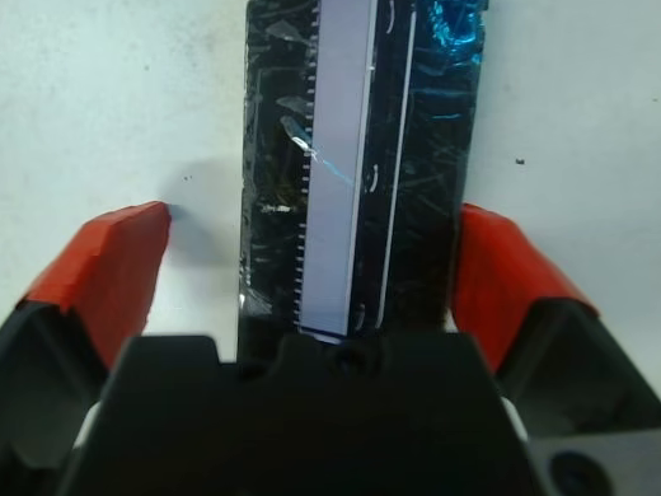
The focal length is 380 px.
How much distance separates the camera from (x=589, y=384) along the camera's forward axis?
6.9cm

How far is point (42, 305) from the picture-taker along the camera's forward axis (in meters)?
0.066

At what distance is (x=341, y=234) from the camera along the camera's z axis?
9.9 cm

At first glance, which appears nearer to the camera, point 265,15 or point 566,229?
point 265,15

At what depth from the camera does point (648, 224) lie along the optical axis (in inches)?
5.13

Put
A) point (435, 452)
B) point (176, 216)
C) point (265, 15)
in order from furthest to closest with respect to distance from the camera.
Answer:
1. point (176, 216)
2. point (265, 15)
3. point (435, 452)

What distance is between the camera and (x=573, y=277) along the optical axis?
133 mm

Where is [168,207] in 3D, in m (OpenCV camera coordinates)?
(-0.052, -0.013, 0.120)

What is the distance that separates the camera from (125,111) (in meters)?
0.113

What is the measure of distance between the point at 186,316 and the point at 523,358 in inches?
3.95

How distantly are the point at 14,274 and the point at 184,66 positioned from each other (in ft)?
0.296

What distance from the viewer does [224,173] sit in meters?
0.119

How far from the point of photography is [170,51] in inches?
4.35

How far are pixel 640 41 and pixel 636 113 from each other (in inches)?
0.82

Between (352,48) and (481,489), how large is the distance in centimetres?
8.7

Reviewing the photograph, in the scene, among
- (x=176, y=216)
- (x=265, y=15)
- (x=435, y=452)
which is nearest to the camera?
(x=435, y=452)

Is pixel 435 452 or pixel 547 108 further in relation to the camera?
pixel 547 108

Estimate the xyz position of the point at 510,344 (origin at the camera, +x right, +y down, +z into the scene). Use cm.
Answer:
(3.7, 2.0, 8.3)

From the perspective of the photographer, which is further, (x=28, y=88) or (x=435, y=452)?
(x=28, y=88)

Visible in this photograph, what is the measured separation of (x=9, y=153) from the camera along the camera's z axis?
4.47 inches

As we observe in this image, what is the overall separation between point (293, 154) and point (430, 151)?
3.4cm

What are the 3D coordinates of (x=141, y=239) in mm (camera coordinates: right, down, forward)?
(-51, -2, 100)

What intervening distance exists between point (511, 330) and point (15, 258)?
0.149 meters
